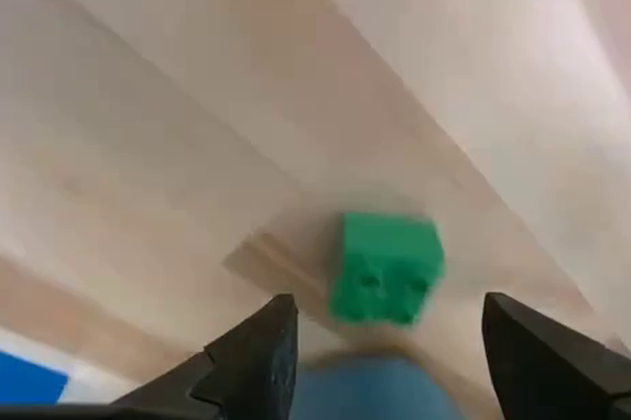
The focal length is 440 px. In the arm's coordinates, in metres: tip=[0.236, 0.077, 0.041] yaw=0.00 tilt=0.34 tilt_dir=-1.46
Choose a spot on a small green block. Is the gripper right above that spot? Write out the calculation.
Small green block: pixel (386, 269)
Going straight down, the gripper lands at: (377, 245)
Gap right in the picture ≈ 0.002 m
Gap up in the picture ≈ -0.006 m
Picture right, in the arm's axes = (cos(yaw), sin(yaw)) = (cos(0.00), sin(0.00)) = (1.000, 0.000)
Picture up, in the arm's axes = (-sin(yaw), cos(yaw)) = (0.000, 1.000)
Move = gap right × picture right + gap up × picture up = 0.002 × (1.000, 0.000) + (-0.006) × (0.000, 1.000) = (0.002, -0.006) m
Goal = tip + move = (0.236, 0.077) + (0.002, -0.006) = (0.238, 0.071) m
Length of the move = √(0.002² + (-0.006)²) = 0.006 m
Lined up (within 0.02 m)? 0.006 < 0.02, so yes
